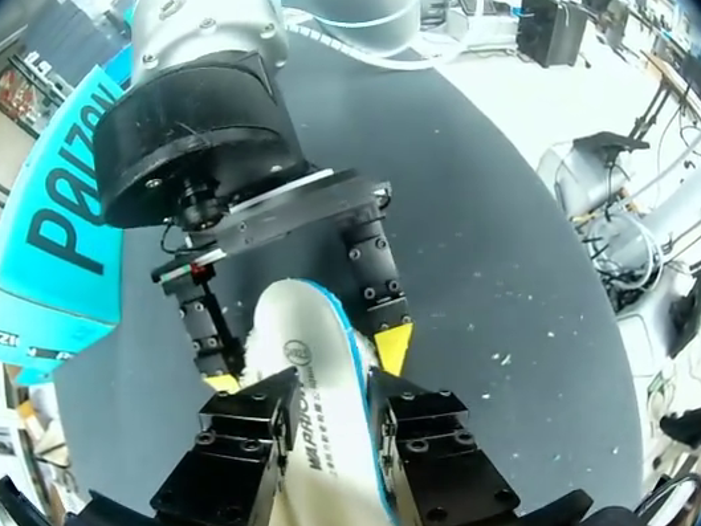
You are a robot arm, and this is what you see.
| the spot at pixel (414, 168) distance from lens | 20cm |
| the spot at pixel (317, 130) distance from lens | 24cm |
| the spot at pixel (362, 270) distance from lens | 13cm |
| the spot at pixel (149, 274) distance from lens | 22cm |
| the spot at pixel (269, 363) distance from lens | 13cm |
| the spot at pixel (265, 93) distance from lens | 8cm |
